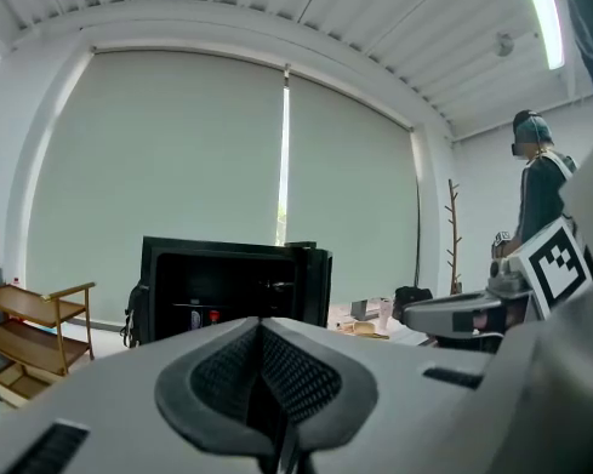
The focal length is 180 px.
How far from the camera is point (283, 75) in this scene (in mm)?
1280

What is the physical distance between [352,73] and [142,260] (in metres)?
2.208

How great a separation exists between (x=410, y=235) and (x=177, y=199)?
2.270m

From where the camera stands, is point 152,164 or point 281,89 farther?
point 281,89

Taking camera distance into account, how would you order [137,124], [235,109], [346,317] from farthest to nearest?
1. [346,317]
2. [235,109]
3. [137,124]

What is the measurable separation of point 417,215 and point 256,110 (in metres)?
2.073

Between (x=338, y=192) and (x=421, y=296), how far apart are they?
1.292 m

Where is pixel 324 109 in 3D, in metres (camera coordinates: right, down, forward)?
(0.288, -1.128, 1.454)

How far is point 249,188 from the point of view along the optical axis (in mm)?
1135

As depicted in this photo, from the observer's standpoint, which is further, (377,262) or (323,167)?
(377,262)

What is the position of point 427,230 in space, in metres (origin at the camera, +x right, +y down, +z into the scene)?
(1.558, -0.061, 2.022)

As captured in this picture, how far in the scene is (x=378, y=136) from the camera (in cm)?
178.3

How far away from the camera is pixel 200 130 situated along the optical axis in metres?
0.975

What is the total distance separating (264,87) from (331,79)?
0.729m

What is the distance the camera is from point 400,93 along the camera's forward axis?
5.602 ft

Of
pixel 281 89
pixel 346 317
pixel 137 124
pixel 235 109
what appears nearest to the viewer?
pixel 137 124

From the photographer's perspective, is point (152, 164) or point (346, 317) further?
point (346, 317)

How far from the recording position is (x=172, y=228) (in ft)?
2.984

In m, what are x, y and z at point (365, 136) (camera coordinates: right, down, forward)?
(0.716, -0.983, 1.677)

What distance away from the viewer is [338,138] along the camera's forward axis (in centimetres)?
150.7

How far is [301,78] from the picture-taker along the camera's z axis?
53.63 inches

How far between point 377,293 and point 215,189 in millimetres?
1677

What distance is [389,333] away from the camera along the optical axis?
1.388 meters
